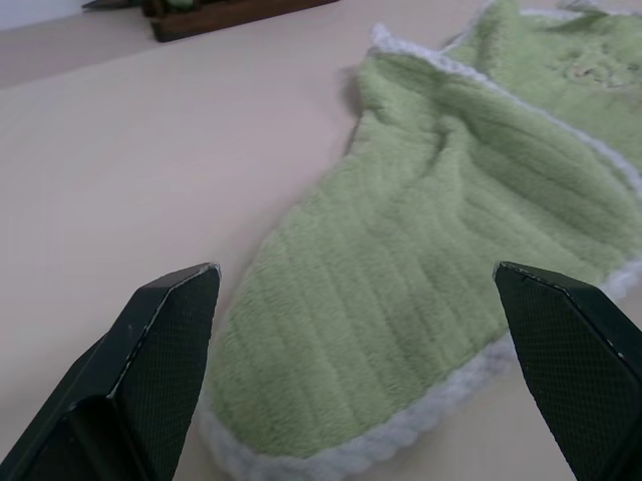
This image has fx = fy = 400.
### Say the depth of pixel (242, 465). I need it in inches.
4.6 in.

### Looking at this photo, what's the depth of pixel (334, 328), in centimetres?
14.5 cm.

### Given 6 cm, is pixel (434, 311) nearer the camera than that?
No.

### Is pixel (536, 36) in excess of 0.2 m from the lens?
Yes.

